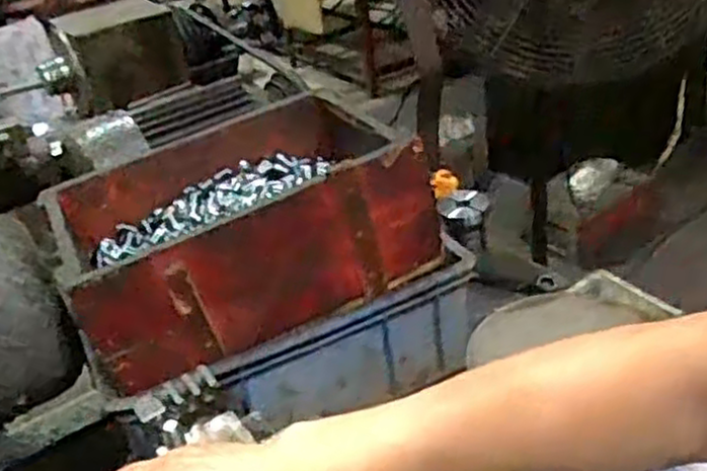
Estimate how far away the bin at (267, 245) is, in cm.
81.8
